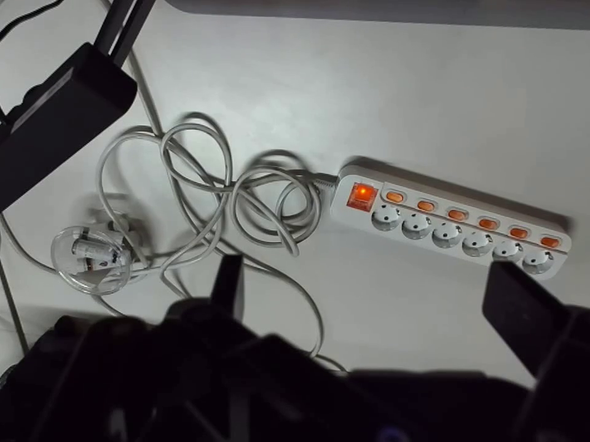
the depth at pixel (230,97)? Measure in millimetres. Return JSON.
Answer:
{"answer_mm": 585}
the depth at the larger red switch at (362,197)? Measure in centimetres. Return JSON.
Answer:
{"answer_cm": 59.1}
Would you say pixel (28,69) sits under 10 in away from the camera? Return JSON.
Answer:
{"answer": false}
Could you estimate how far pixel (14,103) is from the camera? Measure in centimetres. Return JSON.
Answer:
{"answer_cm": 60.9}
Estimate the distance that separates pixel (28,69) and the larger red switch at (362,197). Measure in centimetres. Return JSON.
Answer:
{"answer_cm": 47.0}
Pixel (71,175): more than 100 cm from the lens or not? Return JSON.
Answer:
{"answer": false}
